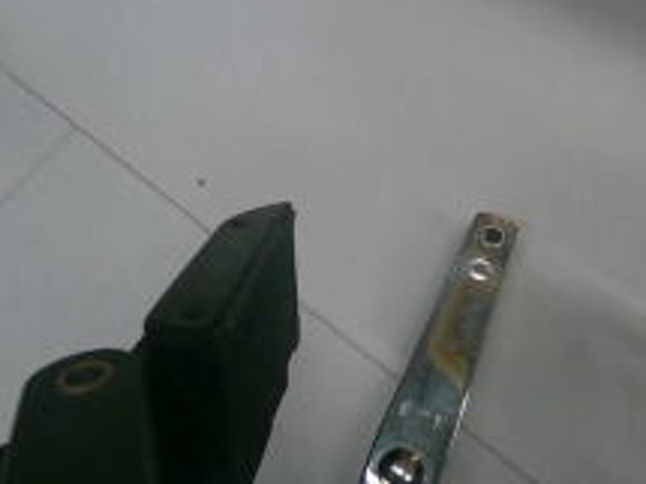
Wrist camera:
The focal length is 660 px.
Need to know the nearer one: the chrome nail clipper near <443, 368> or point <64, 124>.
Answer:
the chrome nail clipper near <443, 368>
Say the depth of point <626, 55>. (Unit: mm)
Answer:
~135mm
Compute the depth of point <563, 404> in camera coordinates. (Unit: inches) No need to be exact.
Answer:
~5in
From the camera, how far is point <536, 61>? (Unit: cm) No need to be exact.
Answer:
~14cm
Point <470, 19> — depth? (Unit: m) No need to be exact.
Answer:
~0.15m
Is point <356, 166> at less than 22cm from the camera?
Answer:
yes
